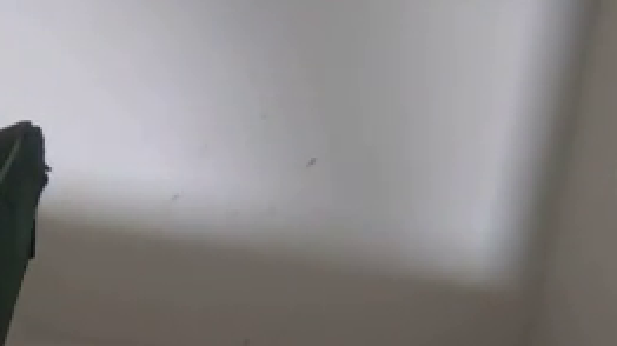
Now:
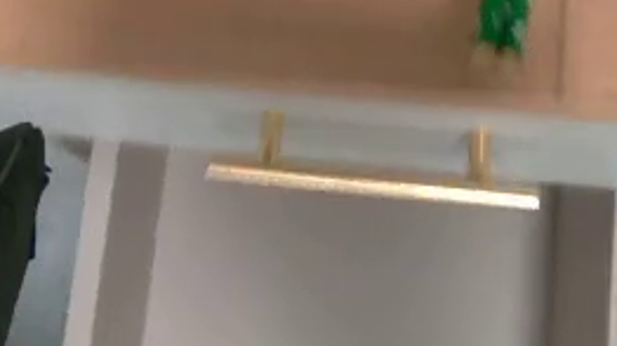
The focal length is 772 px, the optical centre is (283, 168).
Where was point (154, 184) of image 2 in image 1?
out of view
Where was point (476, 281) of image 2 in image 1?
out of view
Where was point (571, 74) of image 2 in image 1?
out of view
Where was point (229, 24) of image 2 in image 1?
out of view
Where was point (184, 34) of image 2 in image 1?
out of view
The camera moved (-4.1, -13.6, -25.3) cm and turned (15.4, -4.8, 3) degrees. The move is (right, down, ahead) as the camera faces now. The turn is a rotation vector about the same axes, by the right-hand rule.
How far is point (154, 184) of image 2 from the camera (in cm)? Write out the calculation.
Match in image 1: out of view, so can't triangulate
Depth by eye ≈ 61.0 cm
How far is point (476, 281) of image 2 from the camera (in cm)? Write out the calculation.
Match in image 1: out of view, so can't triangulate
Depth by eye ≈ 61.2 cm
